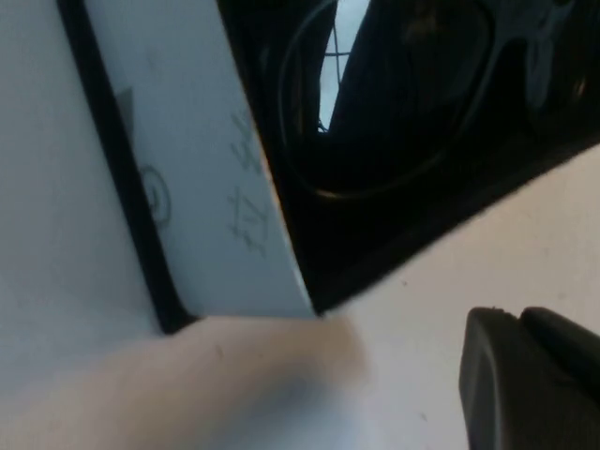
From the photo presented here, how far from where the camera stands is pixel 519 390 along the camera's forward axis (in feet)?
0.256

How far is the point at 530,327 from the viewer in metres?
0.100

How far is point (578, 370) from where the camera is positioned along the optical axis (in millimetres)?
88

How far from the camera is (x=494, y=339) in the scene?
3.84 inches

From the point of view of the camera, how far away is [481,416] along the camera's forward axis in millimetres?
105

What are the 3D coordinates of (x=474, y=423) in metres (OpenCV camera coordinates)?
(0.034, 0.036, 0.109)

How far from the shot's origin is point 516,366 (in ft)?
0.281

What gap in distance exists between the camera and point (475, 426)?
0.354 ft

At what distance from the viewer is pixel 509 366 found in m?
0.086

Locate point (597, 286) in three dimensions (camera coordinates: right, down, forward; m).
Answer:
(0.133, 0.024, 0.253)

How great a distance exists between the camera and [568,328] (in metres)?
0.098
